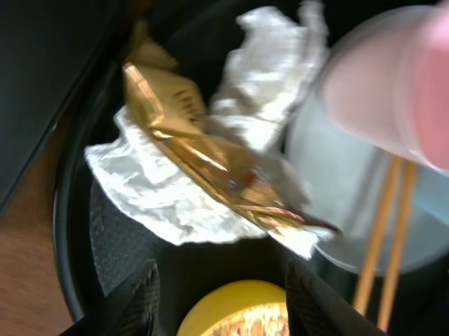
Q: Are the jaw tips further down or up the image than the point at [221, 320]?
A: up
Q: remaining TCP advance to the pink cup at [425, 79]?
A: 6.0 cm
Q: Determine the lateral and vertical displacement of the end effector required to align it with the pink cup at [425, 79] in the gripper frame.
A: 8.5 cm right, then 5.0 cm up
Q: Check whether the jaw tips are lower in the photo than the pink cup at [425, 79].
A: yes
